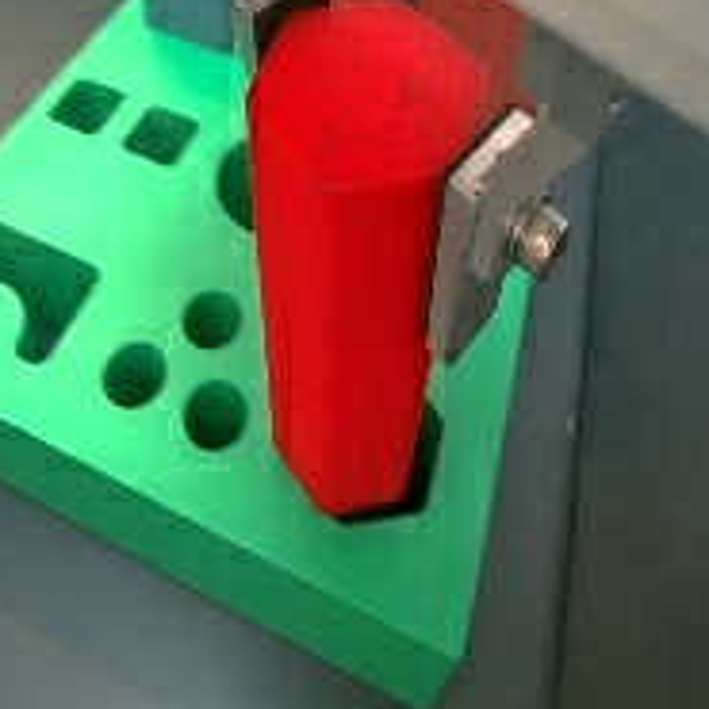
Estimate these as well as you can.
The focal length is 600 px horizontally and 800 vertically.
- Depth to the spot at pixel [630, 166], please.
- 336mm
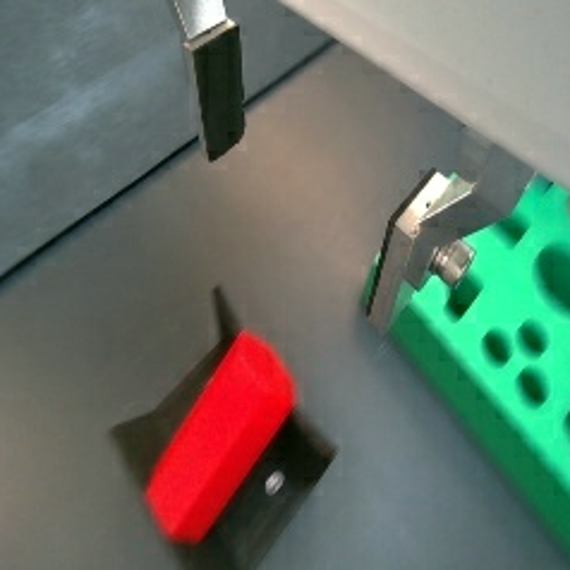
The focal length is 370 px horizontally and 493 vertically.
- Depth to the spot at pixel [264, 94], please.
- 460mm
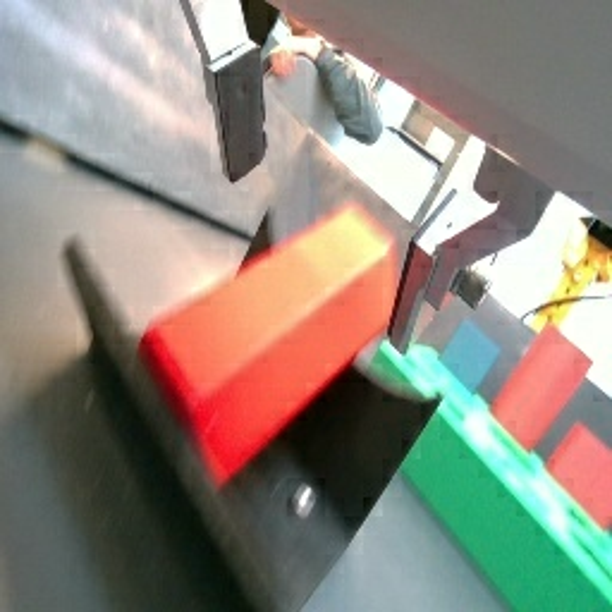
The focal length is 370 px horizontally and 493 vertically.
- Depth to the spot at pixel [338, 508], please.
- 183mm
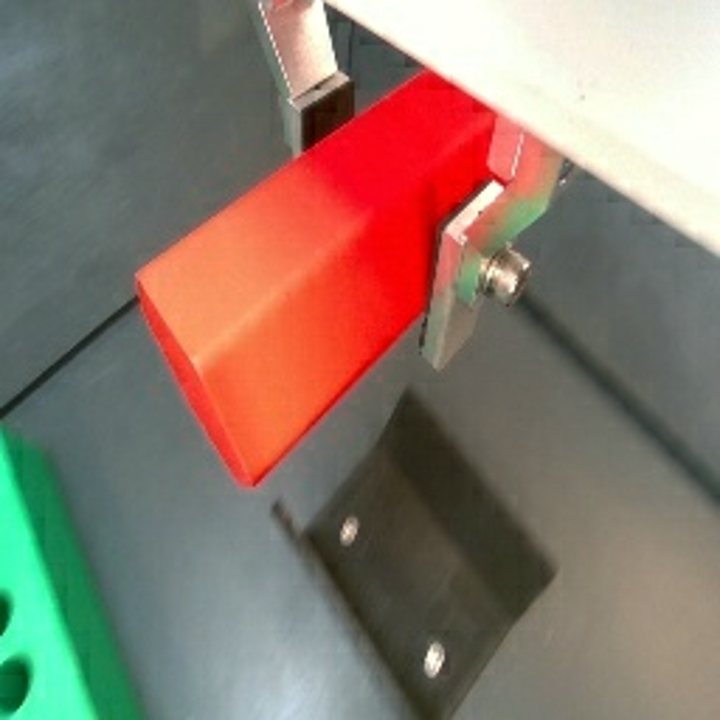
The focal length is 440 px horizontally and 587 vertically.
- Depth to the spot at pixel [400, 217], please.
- 118mm
